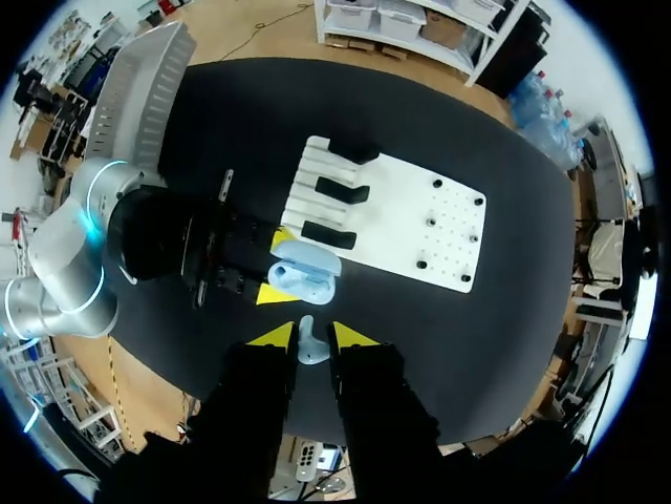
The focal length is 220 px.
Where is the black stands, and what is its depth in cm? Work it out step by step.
Position in the image: (342, 190)
Edges: (316, 186), (367, 197)
Apparent size = √((367 − 316)² + (197 − 186)²) = 52 px
Actual size ≈ 6.4 cm
Distance from the camera = focal length × actual size / apparent size = 220 × 6.4 / 52 = 27.1 cm
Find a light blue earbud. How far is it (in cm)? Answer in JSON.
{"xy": [308, 342], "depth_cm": 10.1}
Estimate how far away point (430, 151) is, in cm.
29.6
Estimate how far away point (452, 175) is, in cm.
29.3
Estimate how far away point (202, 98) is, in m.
0.317
